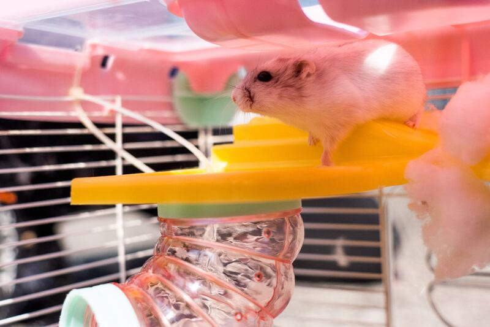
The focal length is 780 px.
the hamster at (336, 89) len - 7.8 cm
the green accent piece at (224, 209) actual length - 5.7 cm
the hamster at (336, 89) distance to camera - 31.5 cm
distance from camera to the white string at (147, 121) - 38.8 cm
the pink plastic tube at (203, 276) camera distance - 32.1 cm
